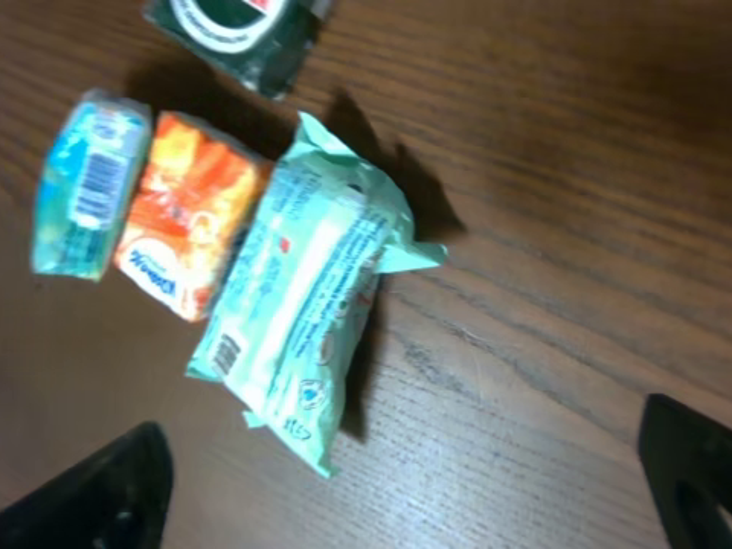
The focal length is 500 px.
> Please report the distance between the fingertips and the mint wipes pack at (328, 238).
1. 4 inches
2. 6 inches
1
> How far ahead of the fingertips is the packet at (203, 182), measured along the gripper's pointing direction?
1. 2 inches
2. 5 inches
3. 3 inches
2
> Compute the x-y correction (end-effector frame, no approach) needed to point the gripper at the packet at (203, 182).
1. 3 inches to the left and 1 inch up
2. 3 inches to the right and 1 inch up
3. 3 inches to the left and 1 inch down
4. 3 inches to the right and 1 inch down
1
